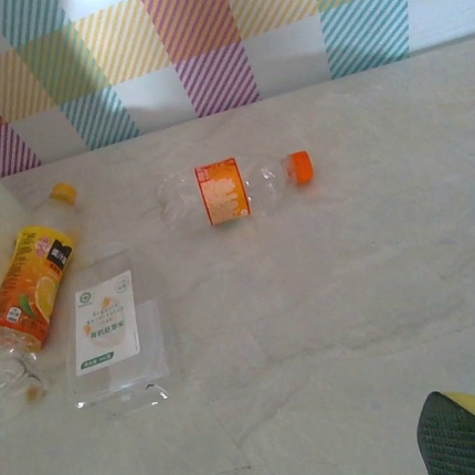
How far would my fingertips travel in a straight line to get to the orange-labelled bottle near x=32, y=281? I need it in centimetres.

39.3

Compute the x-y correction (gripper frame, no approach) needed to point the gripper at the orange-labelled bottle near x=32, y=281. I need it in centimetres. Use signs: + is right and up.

[-17.2, -14.9]

